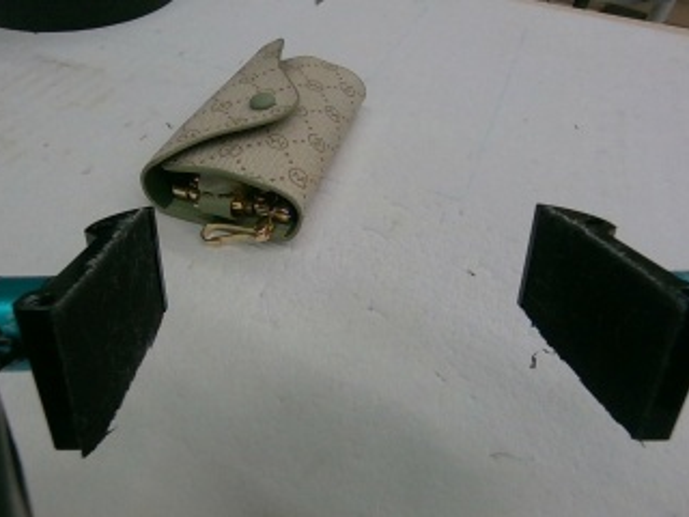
Quick one: is the beige patterned key pouch under 4.6cm wide? Return JSON. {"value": false}
Find the depth of the beige patterned key pouch. [centimetres] No need to be exact. Return JSON. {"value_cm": 18}
